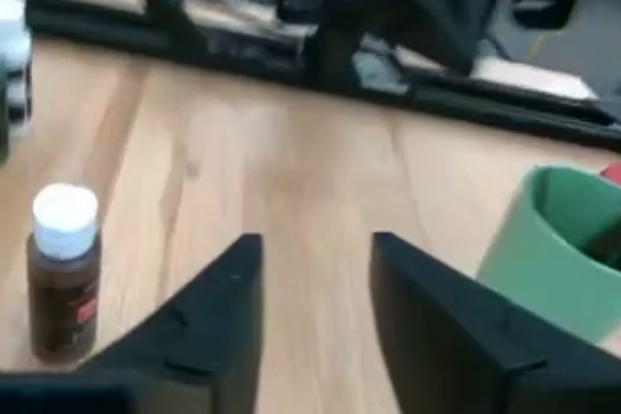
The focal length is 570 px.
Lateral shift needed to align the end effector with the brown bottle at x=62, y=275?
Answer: Probably 9.8 cm to the left.
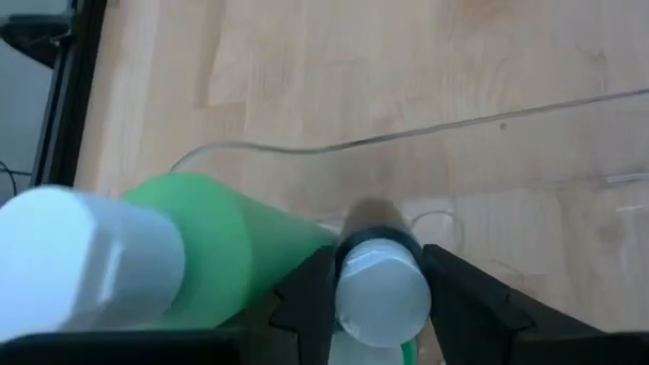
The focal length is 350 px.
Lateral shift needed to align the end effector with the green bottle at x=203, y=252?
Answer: Probably 3.9 cm to the left.
